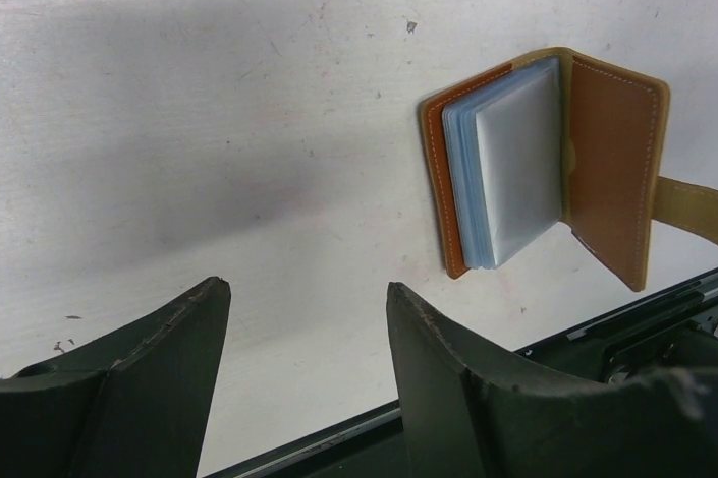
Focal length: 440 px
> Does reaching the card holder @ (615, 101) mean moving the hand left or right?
Right.
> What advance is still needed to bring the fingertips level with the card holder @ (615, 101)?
0.081 m.
